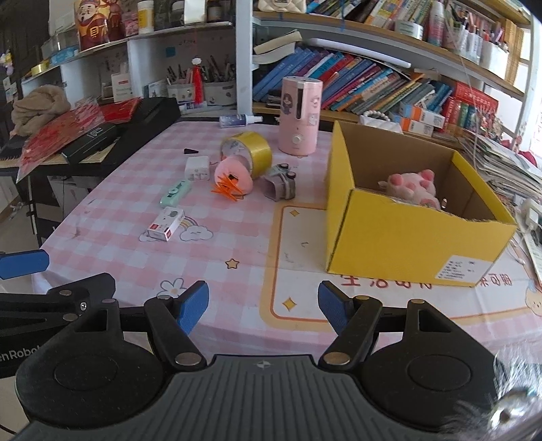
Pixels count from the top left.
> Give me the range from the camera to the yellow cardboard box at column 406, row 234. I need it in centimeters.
23.2 cm.
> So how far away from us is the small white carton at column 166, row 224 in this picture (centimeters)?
33.1 cm.
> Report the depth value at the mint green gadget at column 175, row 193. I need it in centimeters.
38.7 cm.
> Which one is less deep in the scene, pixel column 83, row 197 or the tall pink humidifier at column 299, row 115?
The tall pink humidifier at column 299, row 115.
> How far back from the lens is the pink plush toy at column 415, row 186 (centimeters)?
33.2 cm.
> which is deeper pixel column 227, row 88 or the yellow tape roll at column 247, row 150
Pixel column 227, row 88.
